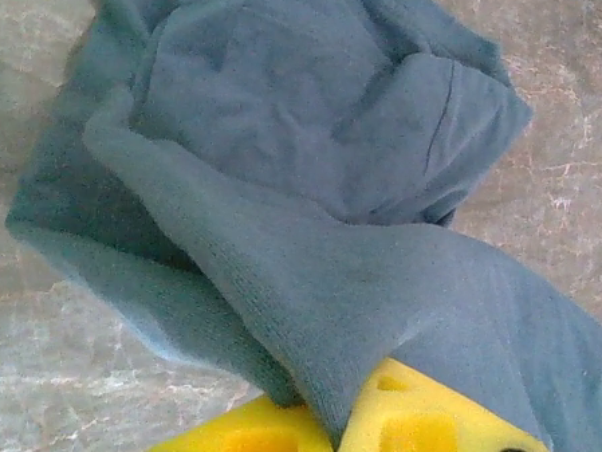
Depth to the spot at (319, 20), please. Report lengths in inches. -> 11.1 inches
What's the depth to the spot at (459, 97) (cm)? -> 31.1 centimeters
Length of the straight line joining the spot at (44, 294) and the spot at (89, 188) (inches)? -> 2.1 inches
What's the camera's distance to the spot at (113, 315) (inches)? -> 10.3 inches
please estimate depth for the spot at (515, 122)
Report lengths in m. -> 0.345 meters
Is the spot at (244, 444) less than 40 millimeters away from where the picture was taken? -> no
